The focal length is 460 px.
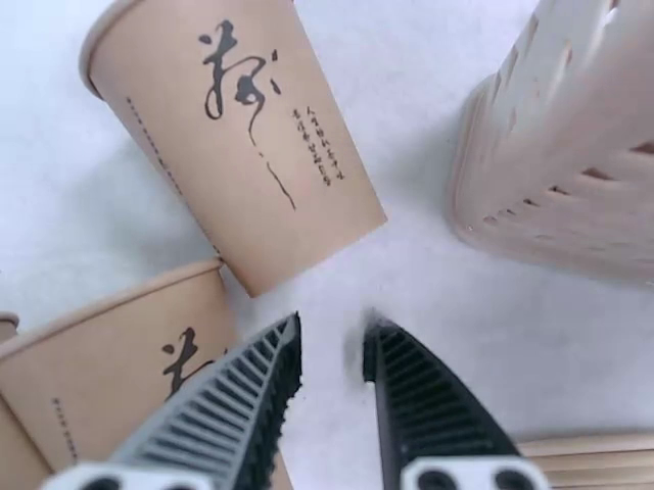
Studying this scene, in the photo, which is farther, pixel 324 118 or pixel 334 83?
pixel 334 83

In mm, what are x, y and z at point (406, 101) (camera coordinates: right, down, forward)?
(36, -55, 186)

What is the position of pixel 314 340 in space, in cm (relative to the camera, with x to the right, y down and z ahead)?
(-0.1, 3.9, 18.0)

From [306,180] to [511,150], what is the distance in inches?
2.07

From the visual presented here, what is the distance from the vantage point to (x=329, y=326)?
0.590 ft

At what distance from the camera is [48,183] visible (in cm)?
19.1

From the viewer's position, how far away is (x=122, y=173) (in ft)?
0.62

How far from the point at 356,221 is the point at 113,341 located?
7.0 cm

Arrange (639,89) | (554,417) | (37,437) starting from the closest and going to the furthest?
(639,89) < (37,437) < (554,417)

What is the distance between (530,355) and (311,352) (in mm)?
82

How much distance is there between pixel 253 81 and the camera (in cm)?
12.6

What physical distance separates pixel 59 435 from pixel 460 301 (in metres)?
0.14

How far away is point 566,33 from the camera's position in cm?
9.0

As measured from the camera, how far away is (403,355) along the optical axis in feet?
0.38

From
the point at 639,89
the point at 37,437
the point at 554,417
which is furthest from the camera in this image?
the point at 554,417

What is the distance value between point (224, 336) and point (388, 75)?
0.398 ft

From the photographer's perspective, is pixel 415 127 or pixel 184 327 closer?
pixel 184 327

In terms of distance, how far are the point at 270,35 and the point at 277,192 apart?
0.04 meters

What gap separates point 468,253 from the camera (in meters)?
0.18

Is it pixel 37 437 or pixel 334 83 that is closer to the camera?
pixel 37 437

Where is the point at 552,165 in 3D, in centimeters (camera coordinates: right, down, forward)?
(4.8, -1.5, 9.5)

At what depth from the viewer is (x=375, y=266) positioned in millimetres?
181

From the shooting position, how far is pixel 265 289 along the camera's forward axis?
134 millimetres
